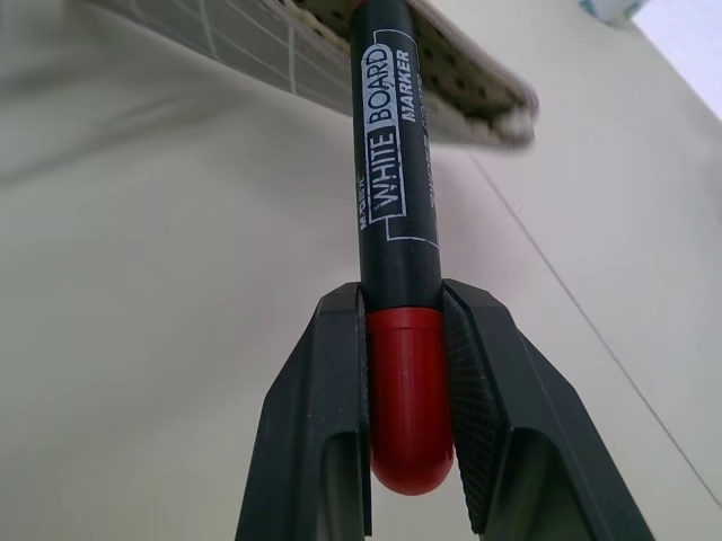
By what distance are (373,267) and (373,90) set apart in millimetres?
44

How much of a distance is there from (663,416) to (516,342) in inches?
10.00

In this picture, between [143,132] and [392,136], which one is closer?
[392,136]

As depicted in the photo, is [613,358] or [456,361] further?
[613,358]

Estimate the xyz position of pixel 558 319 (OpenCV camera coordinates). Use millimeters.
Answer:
(120, 29, 264)

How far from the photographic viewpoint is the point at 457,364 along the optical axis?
76 millimetres

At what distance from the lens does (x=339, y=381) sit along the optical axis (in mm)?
63

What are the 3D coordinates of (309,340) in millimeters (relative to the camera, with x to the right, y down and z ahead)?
(-7, 11, 72)

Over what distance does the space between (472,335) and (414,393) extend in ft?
0.049

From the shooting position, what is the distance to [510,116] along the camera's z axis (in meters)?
0.159

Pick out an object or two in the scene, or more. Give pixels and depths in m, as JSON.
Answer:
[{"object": "red marker", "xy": [393, 168], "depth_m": 0.097}]

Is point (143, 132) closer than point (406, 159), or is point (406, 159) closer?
point (406, 159)

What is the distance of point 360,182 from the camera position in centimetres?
10.1

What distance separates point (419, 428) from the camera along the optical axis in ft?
0.250

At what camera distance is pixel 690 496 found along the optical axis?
0.236 m

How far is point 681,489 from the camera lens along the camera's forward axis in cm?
23.5

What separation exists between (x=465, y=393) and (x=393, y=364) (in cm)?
1.5

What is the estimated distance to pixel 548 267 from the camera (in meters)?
0.285
